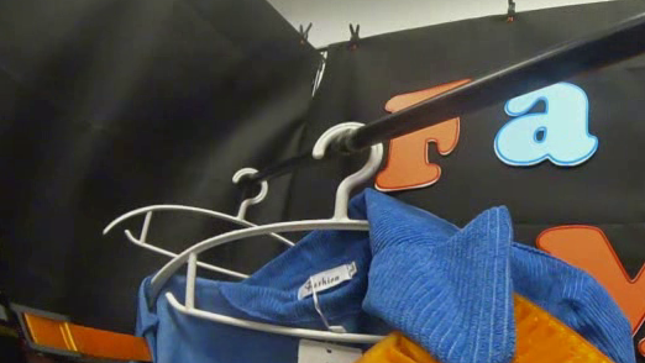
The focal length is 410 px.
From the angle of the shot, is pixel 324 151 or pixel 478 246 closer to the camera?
pixel 478 246

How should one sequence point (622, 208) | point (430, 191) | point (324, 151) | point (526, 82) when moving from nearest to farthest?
point (526, 82) → point (324, 151) → point (622, 208) → point (430, 191)

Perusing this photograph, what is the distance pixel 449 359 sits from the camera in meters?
0.097

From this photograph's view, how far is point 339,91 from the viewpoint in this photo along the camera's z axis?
1.265 meters

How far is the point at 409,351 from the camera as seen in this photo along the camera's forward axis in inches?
4.37

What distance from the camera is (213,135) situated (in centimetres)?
115.2

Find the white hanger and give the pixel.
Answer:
(260, 231)

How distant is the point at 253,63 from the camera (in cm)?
125.2

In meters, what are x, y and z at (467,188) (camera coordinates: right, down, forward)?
(0.330, 0.022, 0.865)

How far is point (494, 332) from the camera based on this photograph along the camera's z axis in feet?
0.334

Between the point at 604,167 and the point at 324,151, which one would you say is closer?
the point at 324,151

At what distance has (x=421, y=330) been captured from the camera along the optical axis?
11.1cm

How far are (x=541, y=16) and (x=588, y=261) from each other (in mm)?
792

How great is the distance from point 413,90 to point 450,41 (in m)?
0.219

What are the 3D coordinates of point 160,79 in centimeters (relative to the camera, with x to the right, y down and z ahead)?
(-50.6, -30.1, 108.0)

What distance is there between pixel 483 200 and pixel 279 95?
79.1 cm

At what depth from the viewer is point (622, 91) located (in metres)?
0.681
